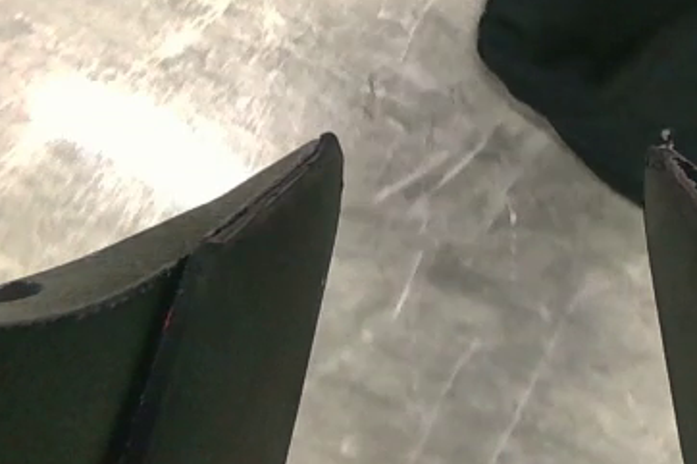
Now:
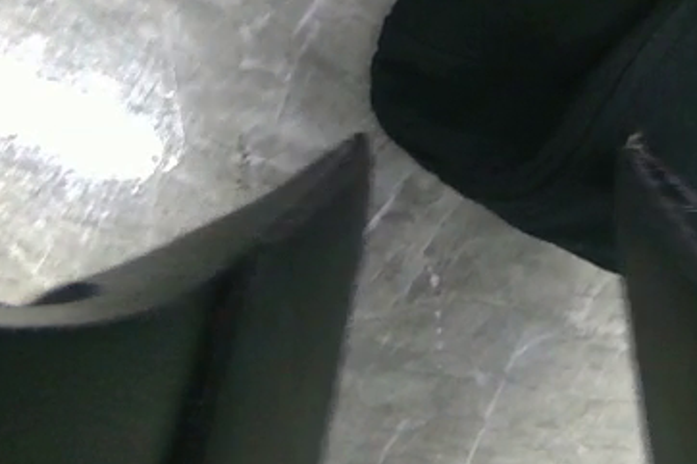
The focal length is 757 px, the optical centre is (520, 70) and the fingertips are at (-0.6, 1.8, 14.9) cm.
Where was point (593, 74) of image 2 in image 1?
[658, 42]
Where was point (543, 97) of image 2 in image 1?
[616, 59]
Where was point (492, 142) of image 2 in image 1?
[571, 91]
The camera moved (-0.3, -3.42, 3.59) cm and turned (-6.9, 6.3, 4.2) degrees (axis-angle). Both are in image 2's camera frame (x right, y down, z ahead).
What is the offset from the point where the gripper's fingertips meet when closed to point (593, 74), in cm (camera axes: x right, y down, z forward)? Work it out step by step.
Same point in image 1: (658, 42)
Lens distortion: small
With the camera's turn undone = (658, 42) rotated by (6.9, -6.3, -4.2) degrees = (569, -56)
Shift in y = -56 - 74 = -130 px
Pixels from centre = -56 - 70 = -126 px
Depth = (focal length × move down - pixels from centre × move ahead) / shift = (757 × (-3.42) - (-126) × 3.59) / (-130) = (-2588.94 - (-452.34)) / (-130) = -2136.6 / (-130) = 16.4 cm
Right of the camera = (x - centre x) × depth / focal length = (593 - 520) × 16.4 / 757 = 1.6 cm
Down from the camera = (y - centre y) × depth / focal length = (74 - 70) × 16.4 / 757 = 0.1 cm
From the fingertips = (right, down, depth) - fingertips = (1.6, 0.1, 16.4) - (-0.6, 1.8, 14.9) = (2.2, -1.7, 1.5) cm
Would closing now pinch that exact spot? no
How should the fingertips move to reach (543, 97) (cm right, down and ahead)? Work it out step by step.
Same point in image 1: (616, 59)
Lens distortion: small
With the camera's turn undone = (616, 59) rotated by (6.9, -6.3, -4.2) degrees = (528, -36)
Shift in y = -36 - 97 = -133 px
Pixels from centre = -36 - 70 = -106 px
Depth = (focal length × move down - pixels from centre × move ahead) / shift = (757 × (-3.42) - (-106) × 3.59) / (-133) = (-2588.94 - (-380.54)) / (-133) = -2208.4 / (-133) = 16.6 cm
Right of the camera = (x - centre x) × depth / focal length = (543 - 520) × 16.6 / 757 = 0.5 cm
Down from the camera = (y - centre y) × depth / focal length = (97 - 70) × 16.6 / 757 = 0.6 cm
From the fingertips = (right, down, depth) - fingertips = (0.5, 0.6, 16.6) - (-0.6, 1.8, 14.9) = (1.1, -1.2, 1.7) cm
Would closing now pinch that exact spot? no
